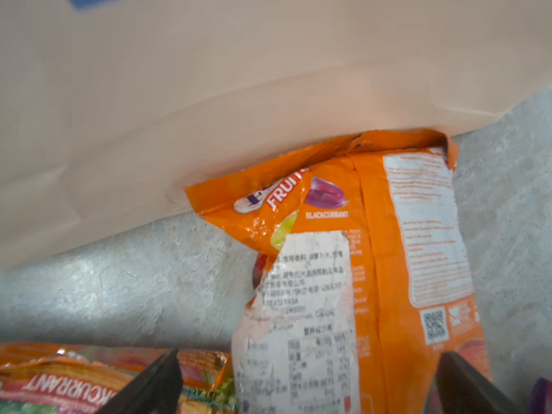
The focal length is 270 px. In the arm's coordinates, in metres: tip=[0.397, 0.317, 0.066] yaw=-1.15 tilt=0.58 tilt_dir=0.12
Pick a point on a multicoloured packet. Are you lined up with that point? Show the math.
Multicoloured packet: pixel (364, 301)
Spot straight below the gripper: (306, 367)
Error right in the picture ≈ 0.021 m
Error up in the picture ≈ 0.020 m
Picture right, in the arm's axes = (cos(yaw), sin(yaw)) = (cos(-1.15), sin(-1.15)) = (0.408, -0.913)
Picture up, in the arm's axes = (-sin(yaw), cos(yaw)) = (0.913, 0.408)
Move = error right × picture right + error up × picture up = 0.021 × (0.408, -0.913) + 0.020 × (0.913, 0.408) = (0.027, -0.011) m
Goal = tip + move = (0.397, 0.317) + (0.027, -0.011) = (0.424, 0.306) m
Distance to move = √(0.027² + (-0.011)²) = 0.029 m
Lined up (within 0.02 m)? 0.029 ≥ 0.02, so no
